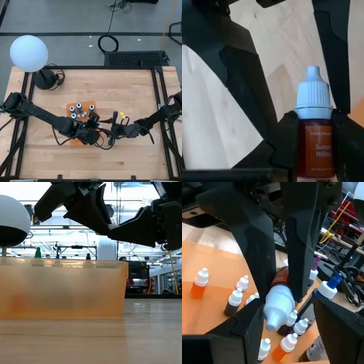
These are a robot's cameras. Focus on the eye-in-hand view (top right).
<question>Let's figure out how wide the white cap seen at (314, 93) is. I need it in m. Use a full sentence.</question>
<answer>The white cap seen at (314, 93) has a width of 0.015 m.</answer>
<question>How far does the camera sit from the white cap seen at (314, 93)? I need it in m. Use a full sentence.</question>
<answer>The photo places the white cap seen at (314, 93) at a depth of 0.100 m.</answer>
<question>How far off is the white cap seen at (314, 93) from the small food coloring bottle seen at (314, 150)? I need it in m. Use a full sentence.</question>
<answer>distance from the small food coloring bottle seen at (314, 150) to the white cap seen at (314, 93) is roughly 0.024 m</answer>
<question>depth from camera for the small food coloring bottle seen at (314, 150)
I need it in m. Use a full sentence.</question>
<answer>Seen from the camera, the small food coloring bottle seen at (314, 150) lies at a depth of 0.090 m.</answer>
